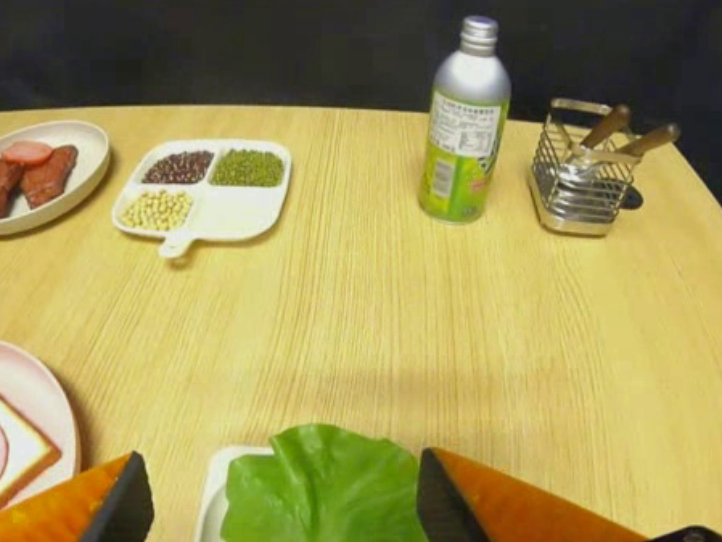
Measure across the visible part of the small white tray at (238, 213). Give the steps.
True span ≈ 16.8 cm
Edges: (115, 201), (286, 194)
Span in pixels = √((286 − 115)² + (201 − 194)²) = 171 px
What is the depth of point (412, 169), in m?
0.522
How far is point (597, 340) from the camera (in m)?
0.338
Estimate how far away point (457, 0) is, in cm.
58.0
